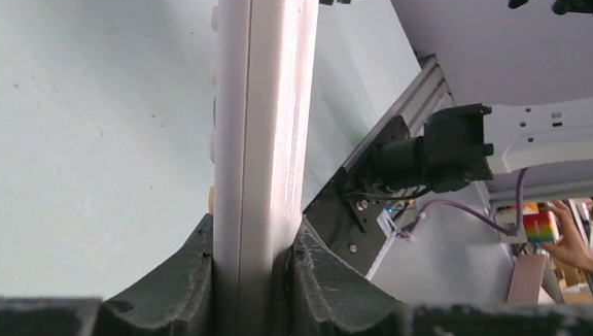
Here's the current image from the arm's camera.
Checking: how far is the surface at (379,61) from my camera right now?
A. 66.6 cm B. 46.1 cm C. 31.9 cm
A
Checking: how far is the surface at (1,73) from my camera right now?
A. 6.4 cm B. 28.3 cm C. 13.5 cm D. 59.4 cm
B
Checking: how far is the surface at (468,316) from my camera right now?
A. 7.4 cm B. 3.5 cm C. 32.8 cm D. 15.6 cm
B
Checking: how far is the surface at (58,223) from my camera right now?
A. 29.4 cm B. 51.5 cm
A
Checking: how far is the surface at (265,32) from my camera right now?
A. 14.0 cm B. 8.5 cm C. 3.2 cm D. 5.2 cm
B
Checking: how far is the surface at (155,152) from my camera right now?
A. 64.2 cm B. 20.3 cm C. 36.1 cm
C
